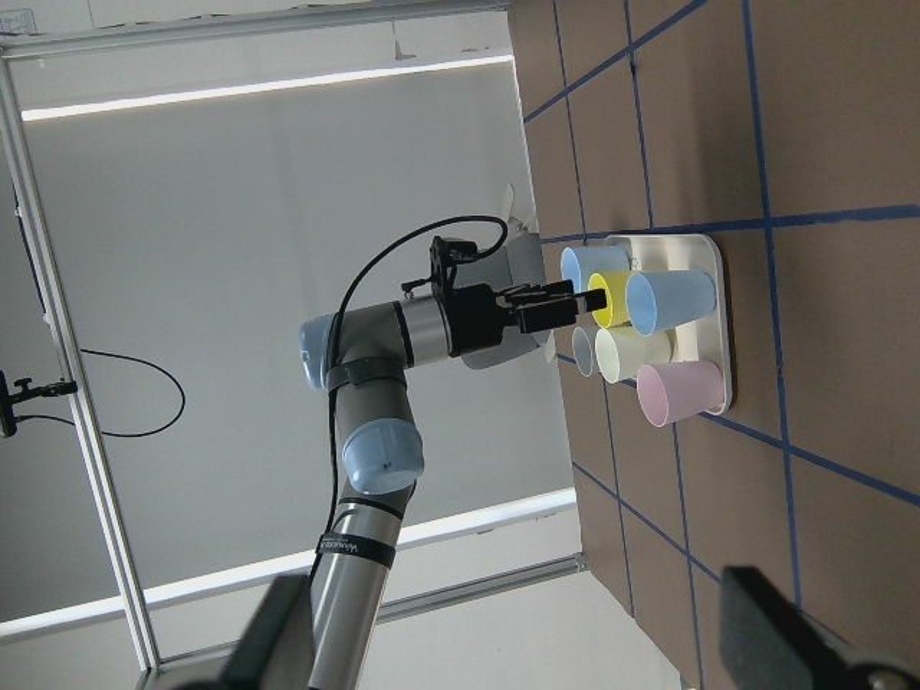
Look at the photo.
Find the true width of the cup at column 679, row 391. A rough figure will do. Looks like 7 cm.
